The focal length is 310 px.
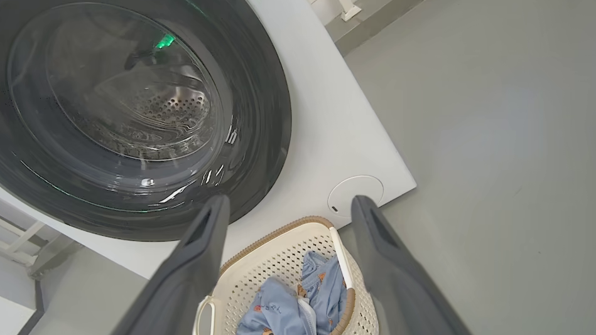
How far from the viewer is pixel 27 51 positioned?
0.362 m

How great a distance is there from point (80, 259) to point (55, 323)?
1.016 ft

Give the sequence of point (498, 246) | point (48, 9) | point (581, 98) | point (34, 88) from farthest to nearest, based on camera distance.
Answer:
1. point (581, 98)
2. point (498, 246)
3. point (34, 88)
4. point (48, 9)

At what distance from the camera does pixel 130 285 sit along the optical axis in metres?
0.986

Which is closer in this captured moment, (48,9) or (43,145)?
(48,9)

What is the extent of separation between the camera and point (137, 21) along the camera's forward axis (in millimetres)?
358

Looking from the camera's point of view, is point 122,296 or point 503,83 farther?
point 122,296

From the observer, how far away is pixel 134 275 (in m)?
1.013

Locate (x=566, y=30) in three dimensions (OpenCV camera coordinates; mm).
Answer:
(557, -285, 646)

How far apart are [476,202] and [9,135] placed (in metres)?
0.719

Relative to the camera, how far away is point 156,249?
0.589m

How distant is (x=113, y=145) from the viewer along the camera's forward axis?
0.498m

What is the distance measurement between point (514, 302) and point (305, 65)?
41.4cm

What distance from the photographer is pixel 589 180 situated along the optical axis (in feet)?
1.500

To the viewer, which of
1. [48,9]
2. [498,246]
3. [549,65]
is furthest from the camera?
[549,65]

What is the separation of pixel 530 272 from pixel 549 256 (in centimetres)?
3.4

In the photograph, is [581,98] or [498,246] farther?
[581,98]

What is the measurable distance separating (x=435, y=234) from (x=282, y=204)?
262mm

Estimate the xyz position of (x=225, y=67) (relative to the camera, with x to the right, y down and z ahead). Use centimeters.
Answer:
(-9.2, -12.6, 38.2)

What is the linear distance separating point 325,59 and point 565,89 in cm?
46.9

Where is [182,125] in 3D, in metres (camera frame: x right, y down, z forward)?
(-0.186, -0.067, 0.487)

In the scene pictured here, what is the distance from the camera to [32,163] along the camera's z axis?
1.419 feet

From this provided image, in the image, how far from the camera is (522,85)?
62.6cm
